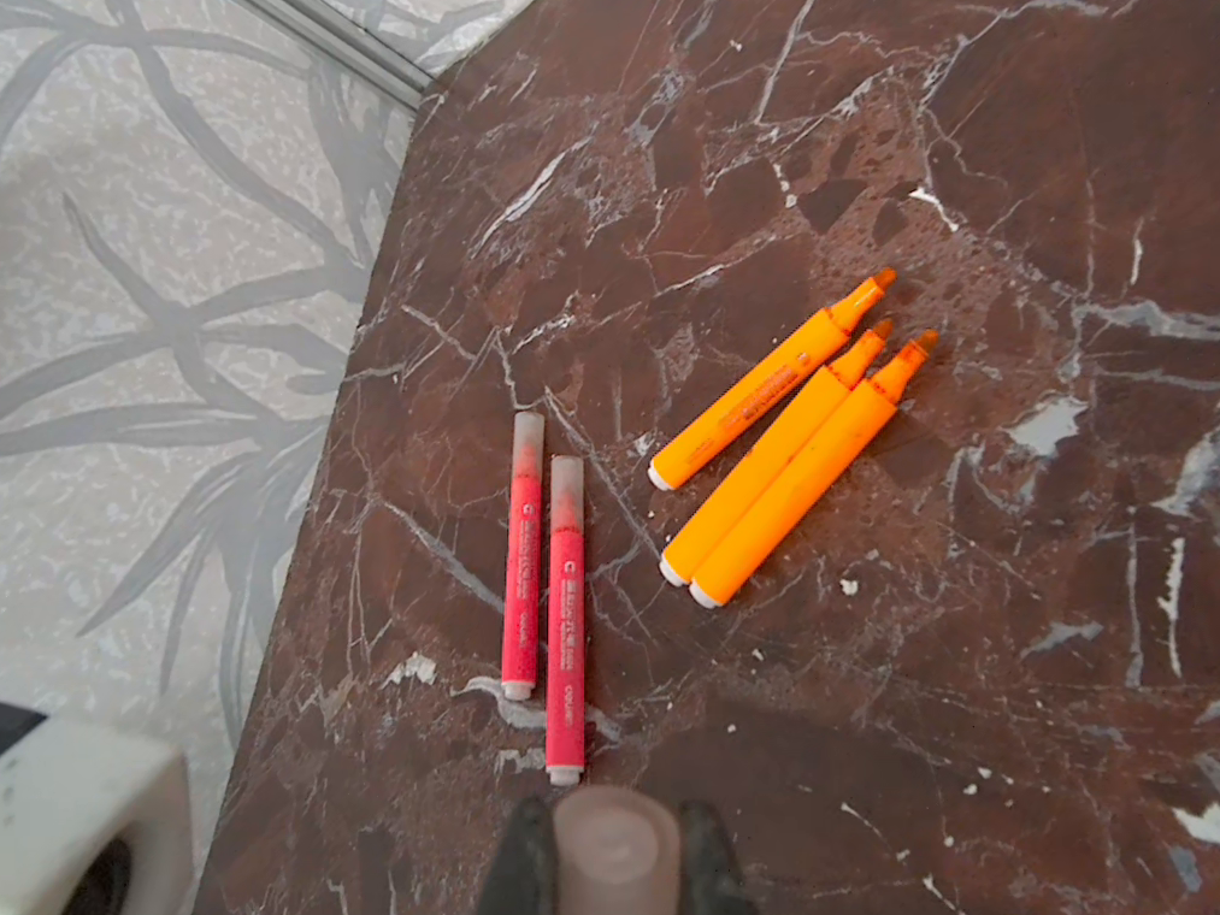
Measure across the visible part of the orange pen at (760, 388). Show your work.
True size ~ 12.2 cm
Edge pixels: (652, 481), (895, 273)
Size in pixels = sqrt((895 - 652)**2 + (481 - 273)**2) = 320 px
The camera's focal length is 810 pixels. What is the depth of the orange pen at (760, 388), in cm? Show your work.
Depth = focal length * true size / size in pixels = 810 * 12.2 / 320 = 30.9 cm
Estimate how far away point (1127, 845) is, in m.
0.196
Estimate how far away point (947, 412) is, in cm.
26.8
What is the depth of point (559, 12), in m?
0.600
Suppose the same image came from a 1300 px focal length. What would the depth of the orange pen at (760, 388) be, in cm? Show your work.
Depth = focal length * true size / size in pixels = 1300 * 12.2 / 320 = 49.6 cm
